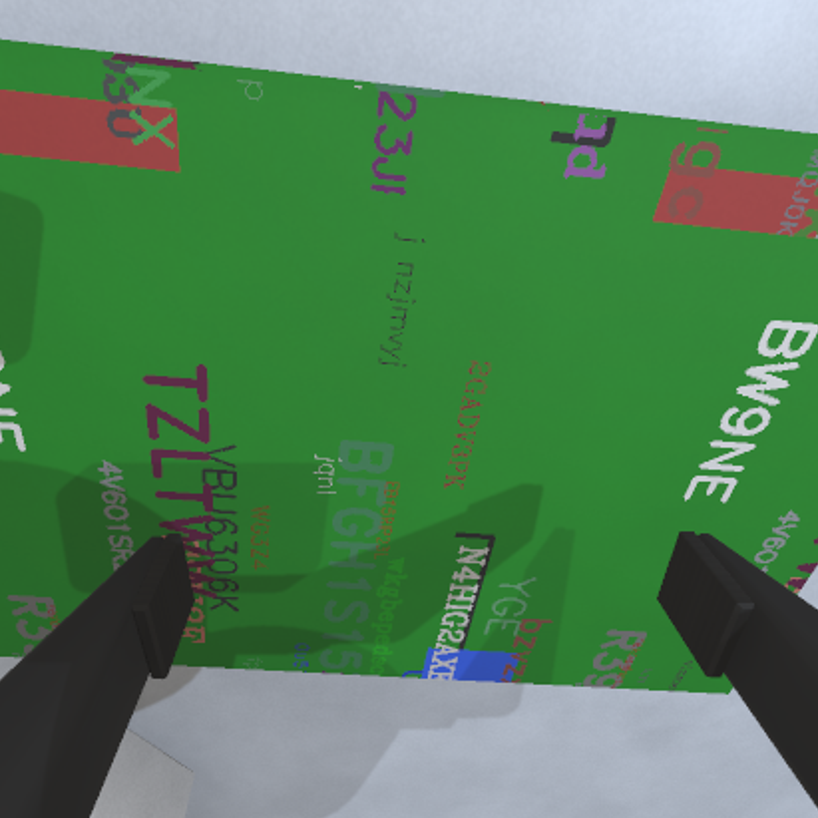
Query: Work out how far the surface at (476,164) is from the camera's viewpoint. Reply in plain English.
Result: The estimated depth of the surface at (476,164) from the camera is 8.0 centimetres.
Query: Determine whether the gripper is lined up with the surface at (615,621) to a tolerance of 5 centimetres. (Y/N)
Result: N.
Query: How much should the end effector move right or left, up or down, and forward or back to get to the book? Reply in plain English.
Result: From the current fingertip position, the book is reached by moving 0.7 centimetres left, 3.0 centimetres up and 2.3 centimetres forward.
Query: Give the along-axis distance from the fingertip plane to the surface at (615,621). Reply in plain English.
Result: In the pointing direction, the distance still to close between the jaws and the surface at (615,621) is 2.6 centimetres.
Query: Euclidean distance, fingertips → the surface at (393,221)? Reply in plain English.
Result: The distance separating the surface at (393,221) from the fingertips is 5.5 centimetres.
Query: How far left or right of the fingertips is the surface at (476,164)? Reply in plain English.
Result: To be in line with the surface at (476,164), the fingertips should slide 0.7 centimetres right.
